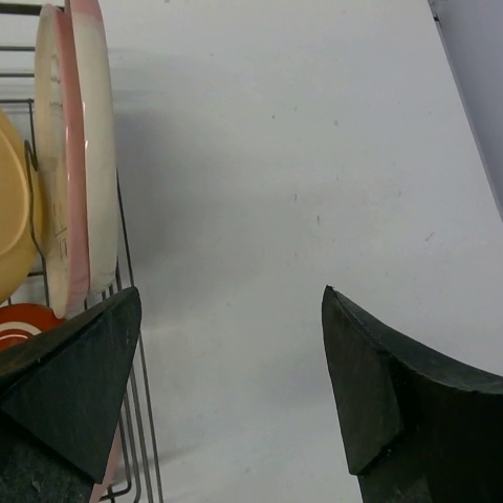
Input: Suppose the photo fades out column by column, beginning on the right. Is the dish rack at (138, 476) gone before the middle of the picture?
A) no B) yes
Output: A
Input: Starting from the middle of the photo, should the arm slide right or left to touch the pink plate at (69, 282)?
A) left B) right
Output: A
